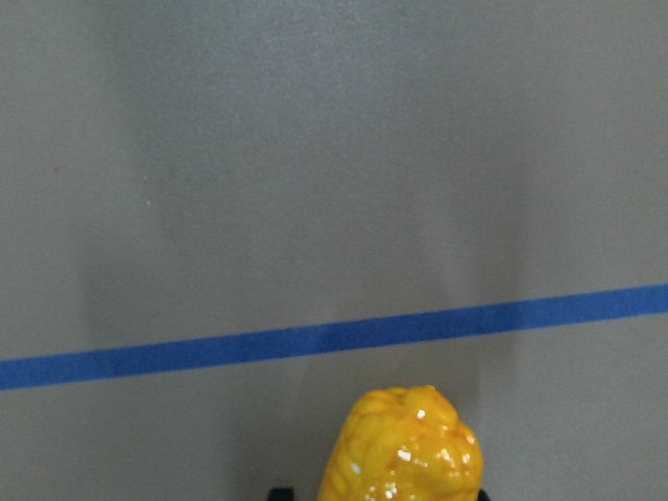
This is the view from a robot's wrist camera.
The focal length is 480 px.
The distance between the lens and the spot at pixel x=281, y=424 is 0.166 meters.
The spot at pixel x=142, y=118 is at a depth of 0.151 meters.
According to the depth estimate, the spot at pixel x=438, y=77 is 0.153 meters from the camera.
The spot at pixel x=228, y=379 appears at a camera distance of 0.163 meters.
